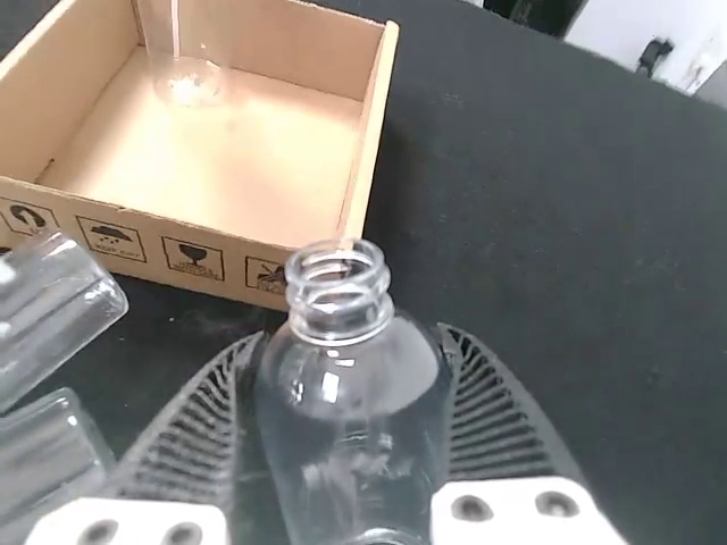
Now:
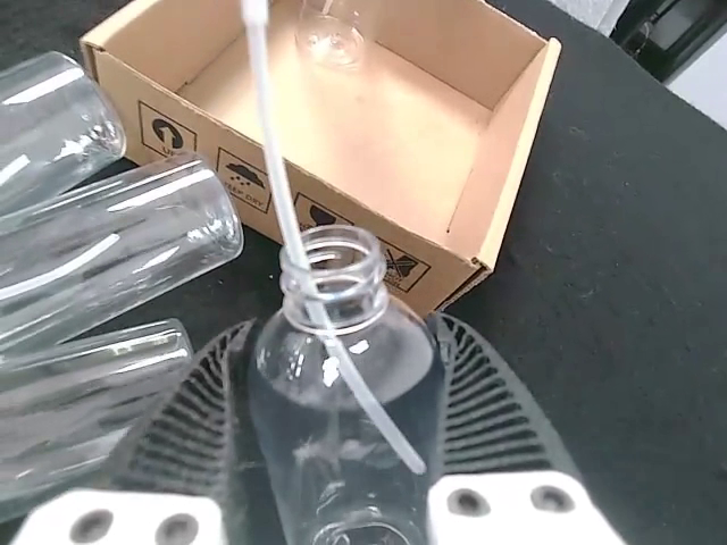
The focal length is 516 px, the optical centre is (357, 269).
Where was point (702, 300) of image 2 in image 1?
[604, 220]
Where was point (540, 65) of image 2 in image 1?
[381, 49]
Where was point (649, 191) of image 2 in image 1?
[532, 133]
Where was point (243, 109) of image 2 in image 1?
[114, 169]
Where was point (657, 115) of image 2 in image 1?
[527, 59]
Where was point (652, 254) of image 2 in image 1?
[546, 192]
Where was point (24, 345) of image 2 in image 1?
out of view
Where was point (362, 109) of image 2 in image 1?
[234, 136]
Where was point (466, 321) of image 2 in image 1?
hidden
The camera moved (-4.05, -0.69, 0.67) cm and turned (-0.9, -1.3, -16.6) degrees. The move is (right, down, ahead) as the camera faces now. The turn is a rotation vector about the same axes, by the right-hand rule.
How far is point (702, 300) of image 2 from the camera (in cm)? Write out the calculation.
Match in image 1: (604, 220)
Lens distortion: small
With the camera's turn undone = (604, 220) rotated by (0.9, 1.3, 16.6) degrees = (623, 287)
Shift in x = 623 − 702 = -79 px
Pixels from centre = 623 − 357 = 266 px
Depth = (focal length × move right − pixels from centre × move ahead) ÷ shift = (516 × (-4.05) − 266 × 0.67) ÷ (-79) = (-2089.8 − 178.22) ÷ (-79) = -2268.02 ÷ (-79) = 28.7 cm
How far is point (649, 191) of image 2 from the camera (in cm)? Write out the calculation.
Match in image 1: (532, 133)
Lens distortion: small
With the camera's turn undone = (532, 133) rotated by (0.9, 1.3, 16.6) degrees = (579, 181)
Shift in x = 579 − 649 = -70 px
Pixels from centre = 579 − 357 = 222 px
Depth = (focal length × move right − pixels from centre × move ahead) ÷ shift = (516 × (-4.05) − 222 × 0.67) ÷ (-70) = (-2089.8 − 148.74) ÷ (-70) = -2238.54 ÷ (-70) = 32.0 cm
